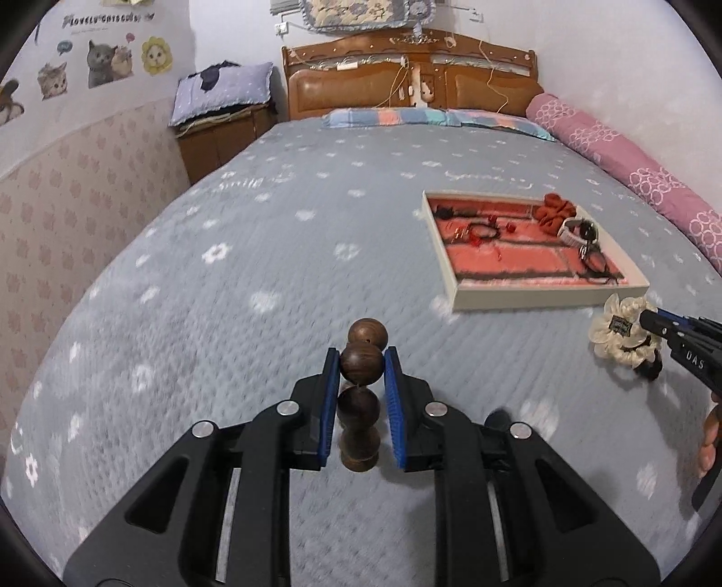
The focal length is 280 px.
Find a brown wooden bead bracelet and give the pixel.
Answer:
(361, 398)

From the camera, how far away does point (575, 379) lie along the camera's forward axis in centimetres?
19.5

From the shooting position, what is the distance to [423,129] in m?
1.083

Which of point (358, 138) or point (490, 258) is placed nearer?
point (490, 258)

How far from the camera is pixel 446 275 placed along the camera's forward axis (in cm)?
29.0

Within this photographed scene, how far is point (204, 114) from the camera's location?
49.25 inches

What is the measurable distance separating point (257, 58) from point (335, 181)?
166.3 cm

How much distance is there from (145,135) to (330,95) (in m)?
1.144

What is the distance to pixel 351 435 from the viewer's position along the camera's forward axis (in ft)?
0.378

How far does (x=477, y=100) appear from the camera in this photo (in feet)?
4.432

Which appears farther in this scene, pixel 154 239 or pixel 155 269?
pixel 154 239

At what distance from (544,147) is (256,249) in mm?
1302

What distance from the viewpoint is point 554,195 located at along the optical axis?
0.389 meters

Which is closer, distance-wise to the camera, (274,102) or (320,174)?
(320,174)

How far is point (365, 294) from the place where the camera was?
0.301 meters

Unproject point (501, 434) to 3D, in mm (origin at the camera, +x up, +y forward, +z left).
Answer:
(-41, 64, -40)

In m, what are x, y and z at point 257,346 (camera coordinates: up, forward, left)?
(-0.055, 0.249, 0.098)
